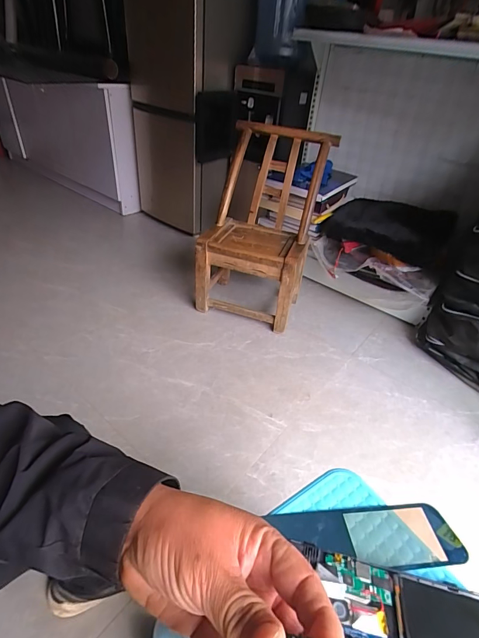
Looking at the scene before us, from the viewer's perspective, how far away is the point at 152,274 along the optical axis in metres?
1.726

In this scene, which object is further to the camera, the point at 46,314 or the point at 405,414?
the point at 46,314

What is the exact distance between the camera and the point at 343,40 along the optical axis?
3.885 ft

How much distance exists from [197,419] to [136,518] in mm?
849

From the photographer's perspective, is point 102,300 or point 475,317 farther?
point 102,300

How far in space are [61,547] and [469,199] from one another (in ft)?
5.609

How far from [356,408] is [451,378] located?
1.403 feet

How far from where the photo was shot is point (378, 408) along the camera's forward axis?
1.145 m

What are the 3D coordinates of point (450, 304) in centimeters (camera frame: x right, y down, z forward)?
(75.2, -5.3, 124.7)

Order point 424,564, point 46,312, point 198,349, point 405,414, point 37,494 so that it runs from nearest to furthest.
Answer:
point 37,494
point 424,564
point 405,414
point 198,349
point 46,312

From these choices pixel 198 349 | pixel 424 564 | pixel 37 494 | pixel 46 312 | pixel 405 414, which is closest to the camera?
pixel 37 494

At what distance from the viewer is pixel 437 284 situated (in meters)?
1.385

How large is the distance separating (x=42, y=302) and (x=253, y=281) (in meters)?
0.935

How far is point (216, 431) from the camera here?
40.90 inches

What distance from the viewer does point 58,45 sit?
208.5cm

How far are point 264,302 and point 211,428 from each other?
2.365ft

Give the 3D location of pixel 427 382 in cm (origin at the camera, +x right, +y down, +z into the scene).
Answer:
(67.1, 22.6, 124.7)

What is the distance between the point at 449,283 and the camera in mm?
1264

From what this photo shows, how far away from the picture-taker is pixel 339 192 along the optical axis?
1.584m

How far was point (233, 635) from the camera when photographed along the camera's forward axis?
0.176 m

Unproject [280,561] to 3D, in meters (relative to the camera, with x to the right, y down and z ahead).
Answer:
(0.025, 0.146, 0.209)

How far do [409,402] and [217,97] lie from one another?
4.695 feet
